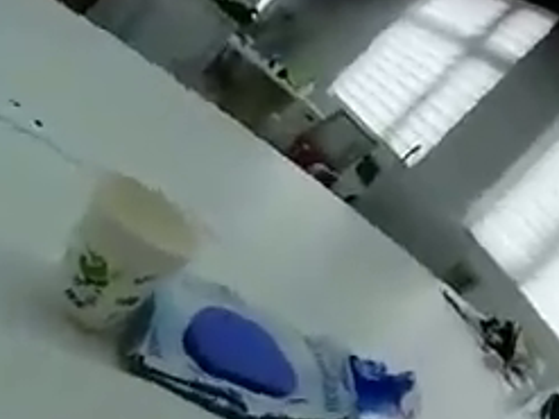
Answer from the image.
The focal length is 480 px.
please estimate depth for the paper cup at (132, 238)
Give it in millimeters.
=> 249 mm.
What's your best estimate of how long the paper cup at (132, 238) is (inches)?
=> 3.7 in.
